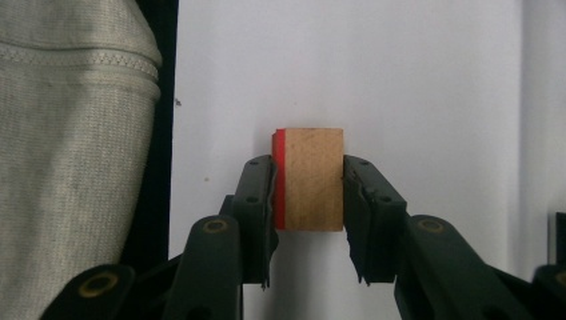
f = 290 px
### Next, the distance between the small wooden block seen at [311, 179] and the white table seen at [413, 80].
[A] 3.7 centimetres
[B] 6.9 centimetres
[B] 6.9 centimetres

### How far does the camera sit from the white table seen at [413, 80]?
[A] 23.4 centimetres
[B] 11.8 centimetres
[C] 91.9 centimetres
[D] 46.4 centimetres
[B] 11.8 centimetres

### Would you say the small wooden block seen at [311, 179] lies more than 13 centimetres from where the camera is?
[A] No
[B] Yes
[A] No

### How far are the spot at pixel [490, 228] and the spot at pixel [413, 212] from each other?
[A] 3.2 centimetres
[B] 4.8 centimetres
[A] 3.2 centimetres

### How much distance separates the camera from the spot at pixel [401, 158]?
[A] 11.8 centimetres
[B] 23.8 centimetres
[A] 11.8 centimetres

